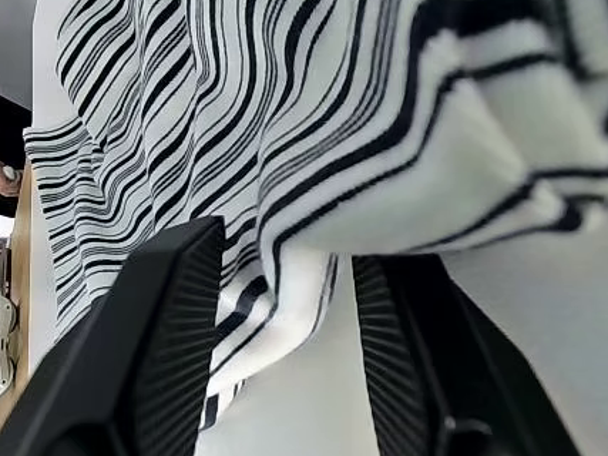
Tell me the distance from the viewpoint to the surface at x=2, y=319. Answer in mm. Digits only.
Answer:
658
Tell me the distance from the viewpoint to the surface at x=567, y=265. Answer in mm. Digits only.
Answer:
82
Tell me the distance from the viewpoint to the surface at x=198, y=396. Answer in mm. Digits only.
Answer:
77
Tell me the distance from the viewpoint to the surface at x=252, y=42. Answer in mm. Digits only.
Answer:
121
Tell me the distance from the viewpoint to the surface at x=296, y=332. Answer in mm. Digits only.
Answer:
102
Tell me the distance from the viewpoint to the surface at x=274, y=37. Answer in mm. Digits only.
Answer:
112
